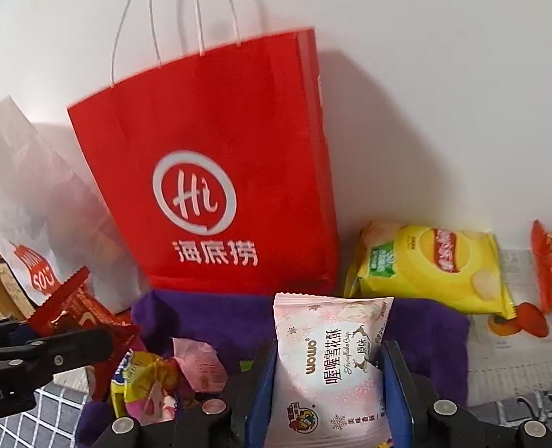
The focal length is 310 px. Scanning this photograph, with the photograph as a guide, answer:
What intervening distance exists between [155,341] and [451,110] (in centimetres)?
40.1

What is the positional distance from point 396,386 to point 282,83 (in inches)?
7.06

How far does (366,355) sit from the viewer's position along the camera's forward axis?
0.10 metres

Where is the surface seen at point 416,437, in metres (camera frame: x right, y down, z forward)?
(0.034, 0.053, 0.058)

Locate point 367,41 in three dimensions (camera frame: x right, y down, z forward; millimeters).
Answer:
(77, -178, 250)

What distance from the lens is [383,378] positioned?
9.3 centimetres

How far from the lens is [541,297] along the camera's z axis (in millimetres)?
255

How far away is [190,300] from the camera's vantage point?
0.34m

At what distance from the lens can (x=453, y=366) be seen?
0.675 ft

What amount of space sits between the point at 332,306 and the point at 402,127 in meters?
0.25

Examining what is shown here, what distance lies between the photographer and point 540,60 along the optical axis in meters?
0.20

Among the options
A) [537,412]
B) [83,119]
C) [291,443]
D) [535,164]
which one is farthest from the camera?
[535,164]

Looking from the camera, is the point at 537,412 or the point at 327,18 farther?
the point at 327,18

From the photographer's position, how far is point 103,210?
1.157ft

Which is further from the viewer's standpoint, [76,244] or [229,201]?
[76,244]

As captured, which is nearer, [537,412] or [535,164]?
[537,412]

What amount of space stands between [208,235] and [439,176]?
25.6 centimetres

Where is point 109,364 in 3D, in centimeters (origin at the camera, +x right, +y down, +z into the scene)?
(-10.4, 7.7, 15.2)

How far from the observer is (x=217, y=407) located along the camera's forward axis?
0.07 meters

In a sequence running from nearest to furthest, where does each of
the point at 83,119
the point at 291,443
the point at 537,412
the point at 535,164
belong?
the point at 291,443, the point at 537,412, the point at 83,119, the point at 535,164

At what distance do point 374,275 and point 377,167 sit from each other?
0.12 meters

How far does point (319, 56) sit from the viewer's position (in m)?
0.27

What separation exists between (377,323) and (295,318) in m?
0.03
